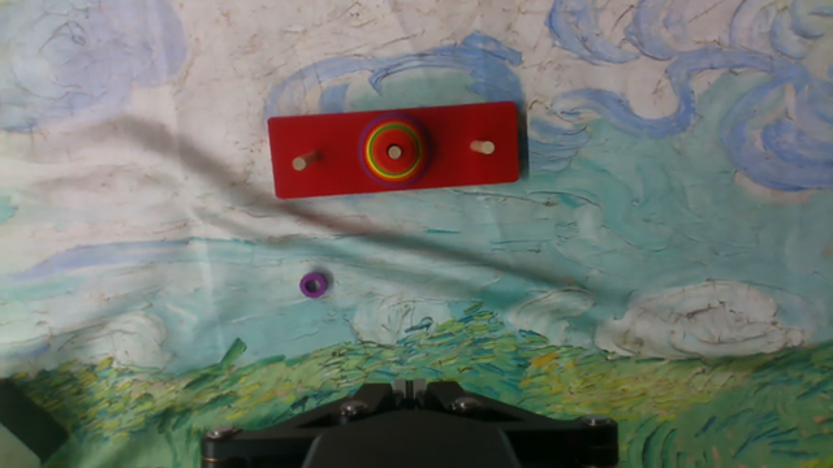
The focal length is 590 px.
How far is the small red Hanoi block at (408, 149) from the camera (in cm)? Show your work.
True size ≈ 17.8 cm
Edges: (273, 158), (517, 142)
Size in pixels = √((517 − 273)² + (158 − 142)²) = 245 px
Distance from the camera = focal length × true size / size in pixels = 590 × 17.8 / 245 = 42.9 cm
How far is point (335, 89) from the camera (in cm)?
43.0
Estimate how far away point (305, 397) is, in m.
0.461
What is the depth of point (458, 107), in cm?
42.7
